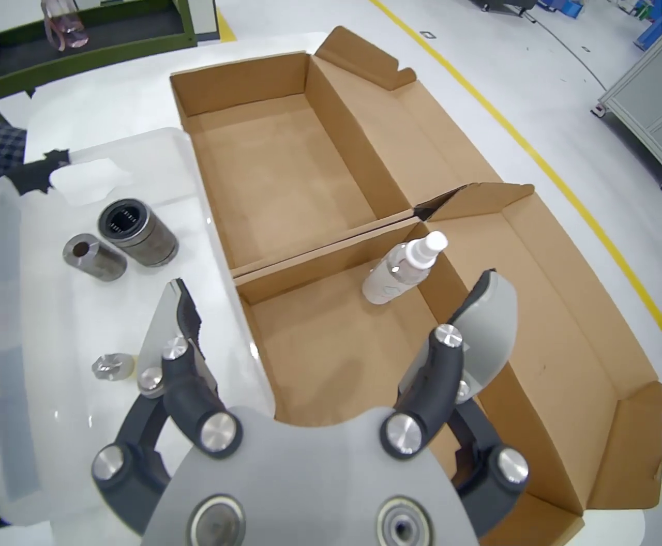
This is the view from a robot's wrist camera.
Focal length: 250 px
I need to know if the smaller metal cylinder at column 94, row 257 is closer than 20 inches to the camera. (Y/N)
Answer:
Y
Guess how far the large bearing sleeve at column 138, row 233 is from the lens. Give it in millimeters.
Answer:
235 millimeters
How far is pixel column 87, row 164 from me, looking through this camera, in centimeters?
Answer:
23.9 centimeters
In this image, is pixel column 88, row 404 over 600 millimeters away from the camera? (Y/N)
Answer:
N
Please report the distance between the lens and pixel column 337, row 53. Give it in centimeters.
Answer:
39.0 centimeters
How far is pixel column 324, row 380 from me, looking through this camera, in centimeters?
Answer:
26.4 centimeters
